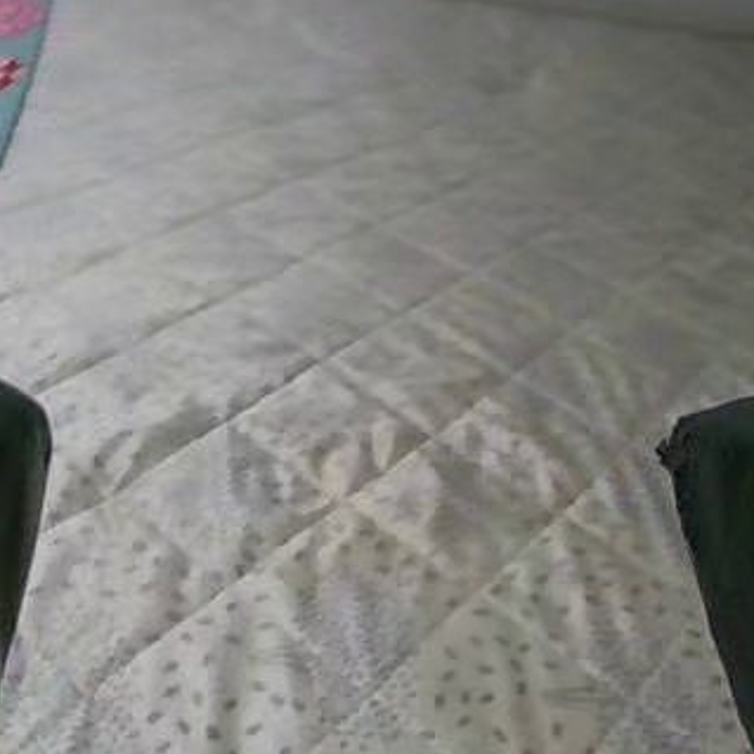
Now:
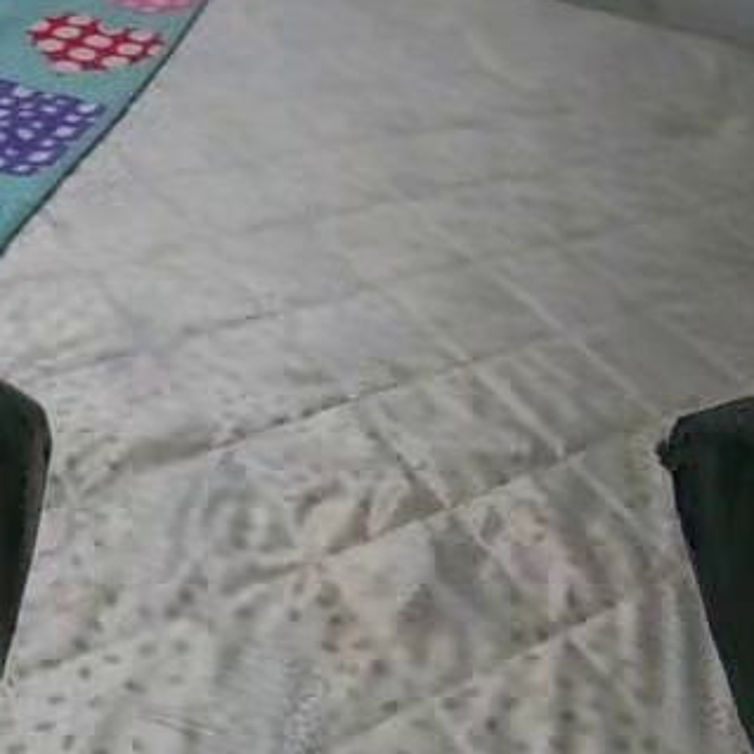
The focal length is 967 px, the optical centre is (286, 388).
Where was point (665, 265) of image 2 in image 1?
[528, 203]
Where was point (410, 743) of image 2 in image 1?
[477, 628]
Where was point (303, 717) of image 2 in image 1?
[386, 629]
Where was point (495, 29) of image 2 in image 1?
[315, 17]
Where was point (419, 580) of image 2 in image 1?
[435, 497]
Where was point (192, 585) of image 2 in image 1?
[249, 543]
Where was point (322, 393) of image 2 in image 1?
[293, 359]
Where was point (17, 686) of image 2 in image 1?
[130, 663]
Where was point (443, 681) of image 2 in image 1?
[485, 573]
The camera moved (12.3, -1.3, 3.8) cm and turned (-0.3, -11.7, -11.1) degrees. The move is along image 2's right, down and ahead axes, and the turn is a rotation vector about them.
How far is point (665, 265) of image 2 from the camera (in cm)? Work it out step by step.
In image 1: (528, 203)
Lens distortion: small
Without the rotation = (528, 203) rotated by (0.3, 11.7, 11.1) degrees = (787, 257)
Parallax in x = 787 - 665 = 122 px
Pixels from centre = 787 - 286 = 501 px
Depth = (focal length * move right - pixels from centre * move ahead) / parallax = (967 * 12.3 - 501 * 3.8) / 122 = (11894.1 - 1903.8) / 122 = 9990.3 / 122 = 81.9 cm
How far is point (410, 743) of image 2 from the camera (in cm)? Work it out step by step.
In image 1: (477, 628)
Lens distortion: small
Without the rotation = (477, 628) rotated by (0.3, 11.7, 11.1) degrees = (638, 691)
Parallax in x = 638 - 410 = 228 px
Pixels from centre = 638 - 286 = 352 px
Depth = (focal length * move right - pixels from centre * move ahead) / parallax = (967 * 12.3 - 352 * 3.8) / 228 = (11894.1 - 1337.6) / 228 = 10556.5 / 228 = 46.3 cm
